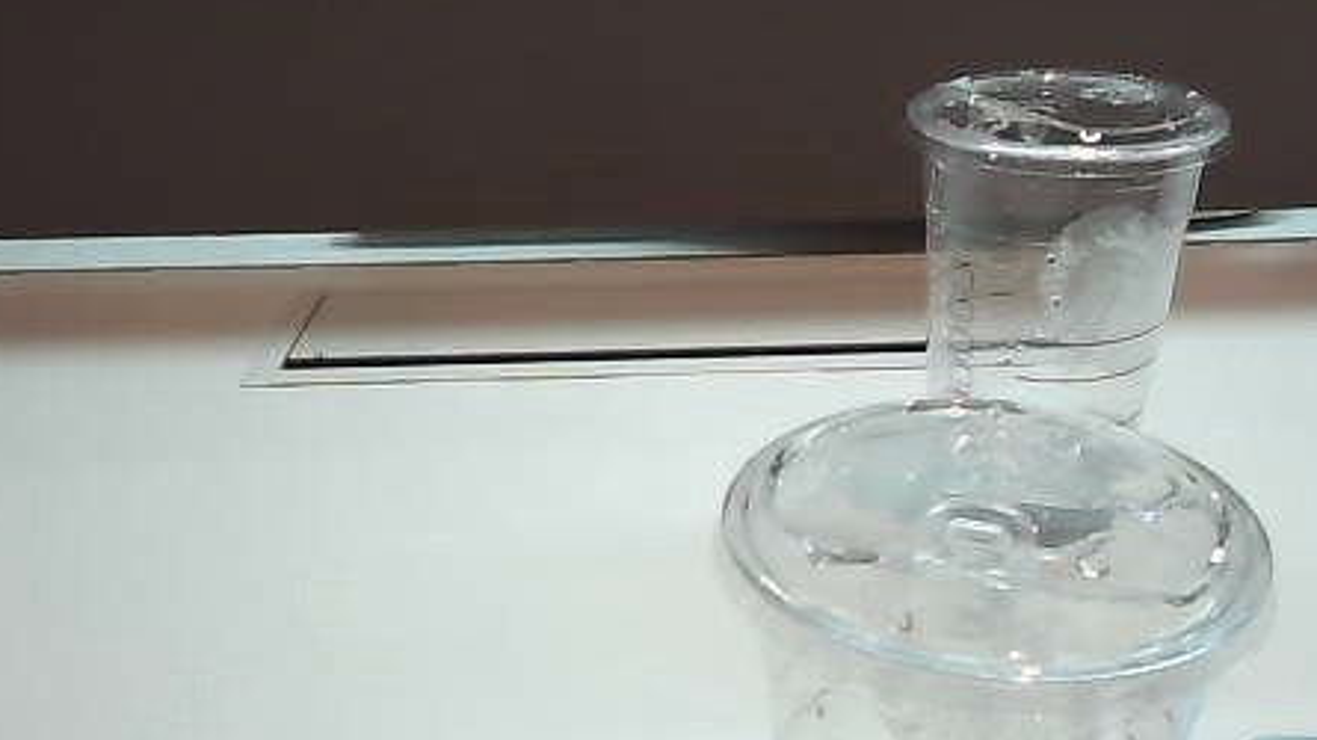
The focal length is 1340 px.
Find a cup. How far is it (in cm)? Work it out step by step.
Location: (1060, 170)
Opposite edges: (926, 219), (1176, 254)
Apparent size = √((1176 - 926)² + (254 - 219)²) = 252 px
Actual size ≈ 7.5 cm
Distance = focal length · actual size / apparent size = 1340 · 7.5 / 252 = 39.9 cm
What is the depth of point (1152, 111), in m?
0.404
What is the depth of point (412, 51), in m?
0.658
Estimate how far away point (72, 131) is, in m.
0.674
